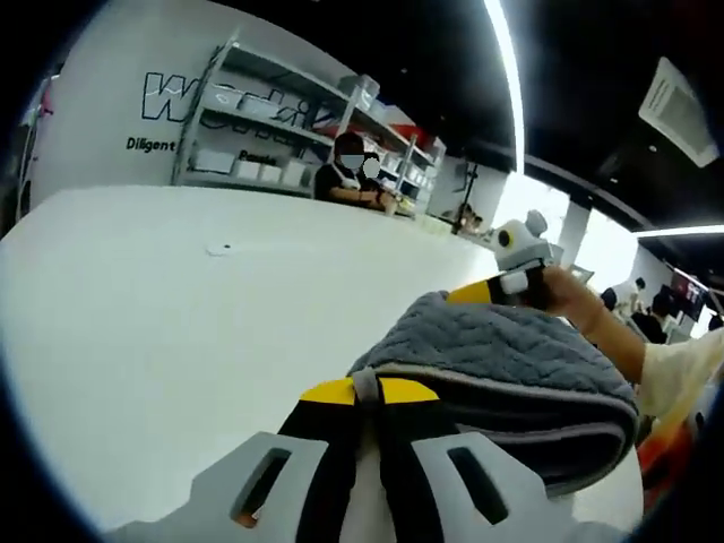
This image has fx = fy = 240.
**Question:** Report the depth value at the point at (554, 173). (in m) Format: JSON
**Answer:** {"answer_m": 3.85}

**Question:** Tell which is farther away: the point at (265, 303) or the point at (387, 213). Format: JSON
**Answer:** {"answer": "point at (387, 213)"}

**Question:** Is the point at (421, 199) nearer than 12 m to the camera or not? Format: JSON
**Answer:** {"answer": true}

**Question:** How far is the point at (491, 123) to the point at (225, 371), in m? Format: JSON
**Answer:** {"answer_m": 4.74}

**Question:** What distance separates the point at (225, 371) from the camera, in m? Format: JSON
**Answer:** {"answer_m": 0.12}

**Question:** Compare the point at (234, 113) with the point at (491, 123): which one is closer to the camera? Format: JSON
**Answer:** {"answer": "point at (234, 113)"}

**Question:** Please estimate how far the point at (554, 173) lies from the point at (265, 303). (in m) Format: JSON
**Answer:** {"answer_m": 6.12}

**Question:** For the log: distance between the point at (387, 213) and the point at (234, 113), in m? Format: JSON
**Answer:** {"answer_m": 1.47}

